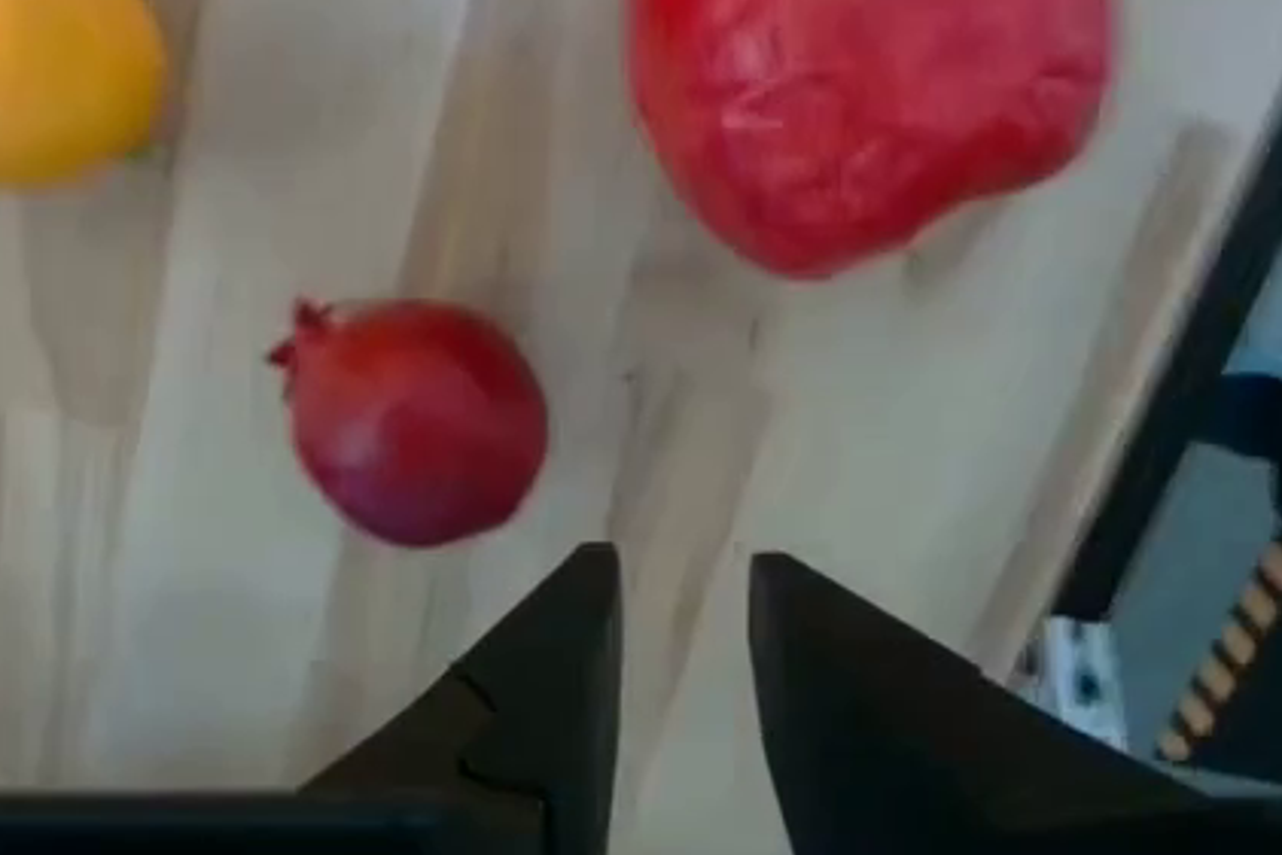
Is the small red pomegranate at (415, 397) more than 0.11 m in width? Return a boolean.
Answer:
False
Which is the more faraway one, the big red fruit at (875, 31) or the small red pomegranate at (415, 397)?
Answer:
The small red pomegranate
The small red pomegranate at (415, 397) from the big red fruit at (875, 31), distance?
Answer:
93 mm
